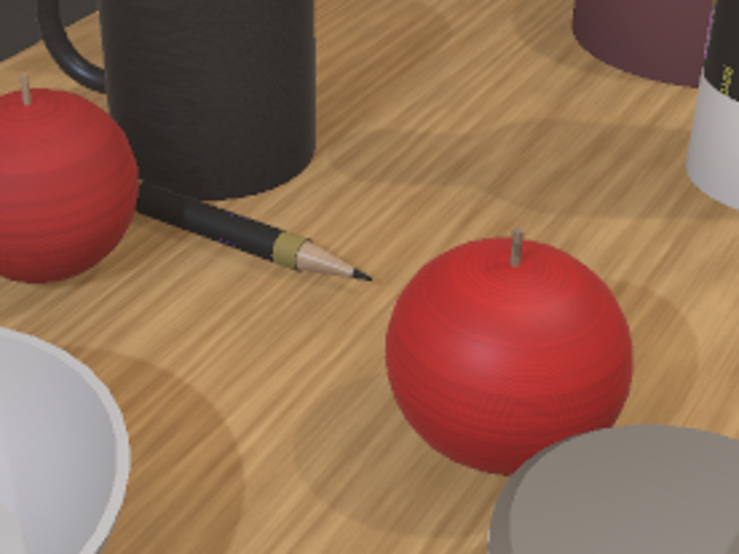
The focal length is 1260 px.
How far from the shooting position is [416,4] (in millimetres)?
608

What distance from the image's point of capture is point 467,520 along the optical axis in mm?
338

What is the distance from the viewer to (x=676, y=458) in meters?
0.309

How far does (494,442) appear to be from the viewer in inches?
12.72

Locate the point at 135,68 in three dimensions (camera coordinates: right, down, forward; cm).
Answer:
(-8.3, -7.4, 43.5)

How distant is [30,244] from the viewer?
1.254 feet

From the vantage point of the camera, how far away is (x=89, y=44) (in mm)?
568

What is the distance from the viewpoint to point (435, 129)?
507mm

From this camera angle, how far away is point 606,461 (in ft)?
1.009

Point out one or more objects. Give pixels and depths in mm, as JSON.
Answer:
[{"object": "marker", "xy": [239, 231], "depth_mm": 426}, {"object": "mug", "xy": [199, 46], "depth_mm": 423}]
